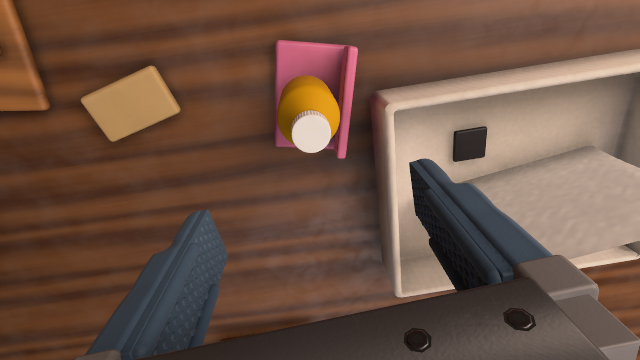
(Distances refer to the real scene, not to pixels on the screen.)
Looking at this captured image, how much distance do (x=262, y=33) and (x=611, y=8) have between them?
421mm

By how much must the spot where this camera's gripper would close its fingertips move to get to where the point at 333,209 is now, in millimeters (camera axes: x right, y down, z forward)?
(23, 29, 322)

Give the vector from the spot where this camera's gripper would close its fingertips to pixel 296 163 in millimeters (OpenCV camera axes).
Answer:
(-30, -38, 286)

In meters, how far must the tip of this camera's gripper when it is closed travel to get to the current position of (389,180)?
0.236

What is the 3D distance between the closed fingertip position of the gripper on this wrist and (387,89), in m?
0.290

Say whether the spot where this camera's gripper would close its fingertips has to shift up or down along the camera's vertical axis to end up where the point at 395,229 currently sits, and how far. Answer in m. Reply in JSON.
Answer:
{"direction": "down", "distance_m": 0.048}

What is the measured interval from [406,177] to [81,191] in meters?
0.449

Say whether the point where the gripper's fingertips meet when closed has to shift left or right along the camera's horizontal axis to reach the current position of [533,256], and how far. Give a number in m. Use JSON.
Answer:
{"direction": "right", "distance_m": 0.056}

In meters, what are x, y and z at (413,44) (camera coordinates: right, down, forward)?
(0.113, -0.164, 0.385)

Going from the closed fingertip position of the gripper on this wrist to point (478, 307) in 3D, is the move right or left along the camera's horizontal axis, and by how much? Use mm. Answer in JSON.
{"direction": "right", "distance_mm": 32}

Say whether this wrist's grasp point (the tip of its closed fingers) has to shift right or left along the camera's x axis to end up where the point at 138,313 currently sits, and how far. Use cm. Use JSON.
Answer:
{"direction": "left", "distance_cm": 5.0}

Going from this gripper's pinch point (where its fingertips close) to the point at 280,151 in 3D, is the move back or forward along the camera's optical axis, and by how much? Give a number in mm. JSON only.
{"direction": "forward", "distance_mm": 277}

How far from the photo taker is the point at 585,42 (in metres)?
0.398

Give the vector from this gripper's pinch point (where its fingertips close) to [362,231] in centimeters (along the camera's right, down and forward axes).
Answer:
(6.9, 6.5, 34.2)

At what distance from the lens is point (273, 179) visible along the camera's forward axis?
0.447 metres

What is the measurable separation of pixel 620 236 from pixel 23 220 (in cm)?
71.7

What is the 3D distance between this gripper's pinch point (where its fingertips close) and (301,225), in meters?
0.335

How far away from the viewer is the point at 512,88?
13.18 inches

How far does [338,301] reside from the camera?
0.553 metres

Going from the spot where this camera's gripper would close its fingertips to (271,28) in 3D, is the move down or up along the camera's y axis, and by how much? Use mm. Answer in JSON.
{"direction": "up", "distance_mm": 190}
